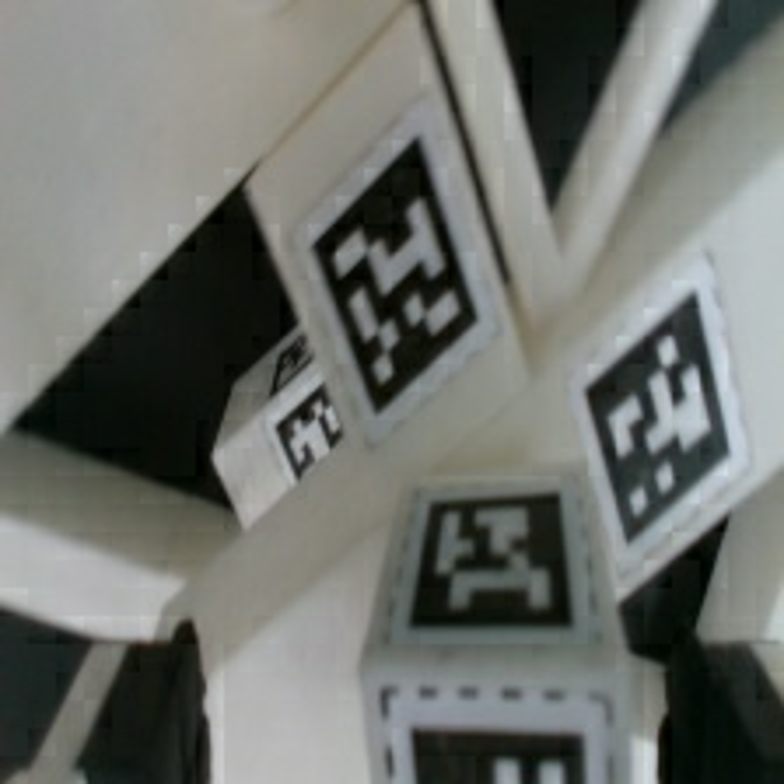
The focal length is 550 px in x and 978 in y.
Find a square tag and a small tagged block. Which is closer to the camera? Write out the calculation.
Square tag: pixel (397, 250), depth: about 9.1 cm
Small tagged block: pixel (281, 421), depth: about 17.0 cm
Compare the depths: 9.1 < 17.0
Closer to the camera: square tag
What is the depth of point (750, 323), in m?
0.096
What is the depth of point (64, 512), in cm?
18.5
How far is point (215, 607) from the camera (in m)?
0.120
